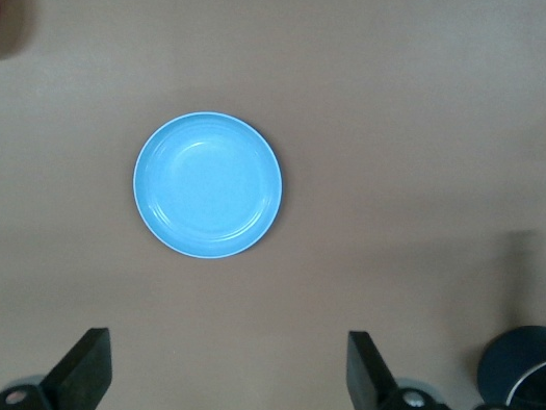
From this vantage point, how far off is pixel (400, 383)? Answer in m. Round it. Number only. 0.63
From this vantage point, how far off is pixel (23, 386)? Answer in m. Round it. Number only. 0.11
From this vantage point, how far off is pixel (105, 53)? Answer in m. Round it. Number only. 0.52
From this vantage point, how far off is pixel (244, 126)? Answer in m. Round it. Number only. 0.53
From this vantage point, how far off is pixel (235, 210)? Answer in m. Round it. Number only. 0.56
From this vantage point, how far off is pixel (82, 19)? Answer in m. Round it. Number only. 0.51
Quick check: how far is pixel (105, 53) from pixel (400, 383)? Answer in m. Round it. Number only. 0.65
